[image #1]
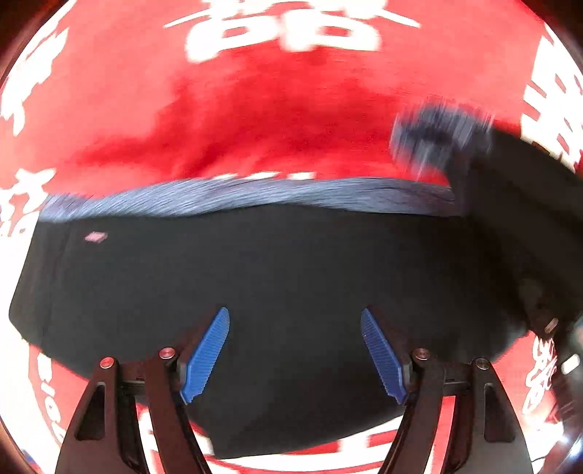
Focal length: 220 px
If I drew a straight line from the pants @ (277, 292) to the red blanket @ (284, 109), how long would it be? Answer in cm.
approx 14.3 centimetres
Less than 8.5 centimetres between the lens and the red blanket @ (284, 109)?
No.
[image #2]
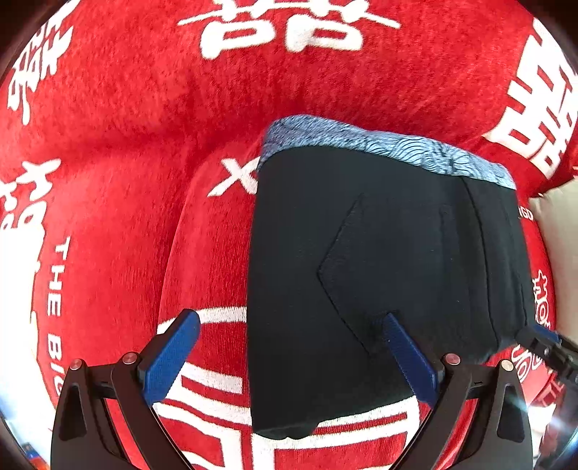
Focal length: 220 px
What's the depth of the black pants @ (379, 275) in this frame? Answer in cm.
Looks like 12.0 centimetres.
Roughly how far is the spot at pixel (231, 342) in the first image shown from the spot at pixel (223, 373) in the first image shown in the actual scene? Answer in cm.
Somewhere around 2.2 centimetres.
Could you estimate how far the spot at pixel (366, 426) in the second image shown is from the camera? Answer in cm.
Somewhere near 13.3 centimetres.
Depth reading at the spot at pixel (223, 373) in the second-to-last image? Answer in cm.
It's 11.8 centimetres away.
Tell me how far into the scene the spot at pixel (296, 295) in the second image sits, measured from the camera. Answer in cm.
It's roughly 11.4 centimetres from the lens.
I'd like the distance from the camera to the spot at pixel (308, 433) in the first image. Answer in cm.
Maybe 9.9 centimetres.
